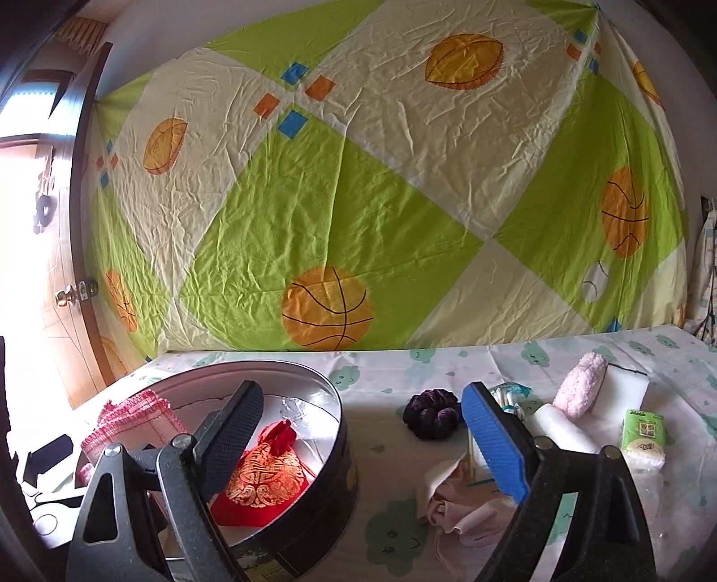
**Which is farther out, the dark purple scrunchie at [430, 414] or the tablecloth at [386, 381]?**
tablecloth

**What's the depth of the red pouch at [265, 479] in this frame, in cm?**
15.8

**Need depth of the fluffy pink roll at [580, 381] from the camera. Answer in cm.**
17.8

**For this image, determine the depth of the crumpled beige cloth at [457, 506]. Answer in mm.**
135

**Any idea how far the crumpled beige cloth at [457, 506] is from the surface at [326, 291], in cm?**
33.0

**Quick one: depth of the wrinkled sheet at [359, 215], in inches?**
14.2

